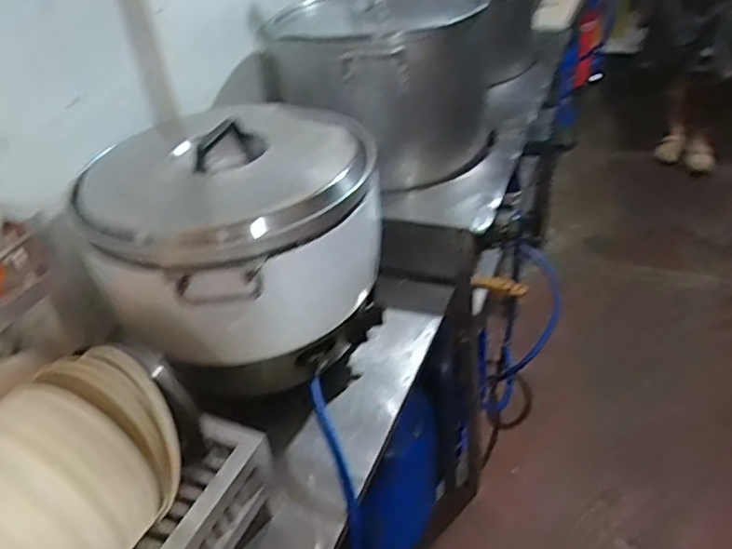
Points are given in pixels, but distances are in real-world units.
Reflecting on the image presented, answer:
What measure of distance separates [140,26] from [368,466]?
944 mm

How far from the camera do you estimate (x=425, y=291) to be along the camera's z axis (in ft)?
4.535

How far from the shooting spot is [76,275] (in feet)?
3.296

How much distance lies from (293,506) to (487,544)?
30.87 inches

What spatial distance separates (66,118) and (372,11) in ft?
2.493

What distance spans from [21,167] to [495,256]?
1.050 meters

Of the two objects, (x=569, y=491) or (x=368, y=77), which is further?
(x=569, y=491)

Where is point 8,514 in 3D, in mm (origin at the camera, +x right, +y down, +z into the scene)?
(-341, 229, 612)

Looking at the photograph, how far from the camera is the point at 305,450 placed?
1.094 metres

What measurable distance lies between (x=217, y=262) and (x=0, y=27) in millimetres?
596

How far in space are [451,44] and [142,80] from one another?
663 millimetres

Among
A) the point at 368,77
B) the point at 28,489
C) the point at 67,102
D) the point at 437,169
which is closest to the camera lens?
the point at 28,489

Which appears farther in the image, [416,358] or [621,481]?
[621,481]

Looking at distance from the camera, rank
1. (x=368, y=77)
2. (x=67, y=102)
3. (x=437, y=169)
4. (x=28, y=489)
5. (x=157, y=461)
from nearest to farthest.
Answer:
1. (x=28, y=489)
2. (x=157, y=461)
3. (x=67, y=102)
4. (x=368, y=77)
5. (x=437, y=169)

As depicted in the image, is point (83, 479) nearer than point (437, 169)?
Yes

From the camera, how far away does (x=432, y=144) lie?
1.658 meters

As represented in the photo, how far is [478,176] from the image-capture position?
1439mm

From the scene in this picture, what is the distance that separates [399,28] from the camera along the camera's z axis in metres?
1.546

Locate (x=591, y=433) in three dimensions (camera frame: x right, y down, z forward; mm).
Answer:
(602, 423, 1710)

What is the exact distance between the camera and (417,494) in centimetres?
155.5

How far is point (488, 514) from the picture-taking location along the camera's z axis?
1638mm

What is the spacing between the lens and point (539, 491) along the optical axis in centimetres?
167.5

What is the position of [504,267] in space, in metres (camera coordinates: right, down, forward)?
(0.509, -0.026, 2.364)
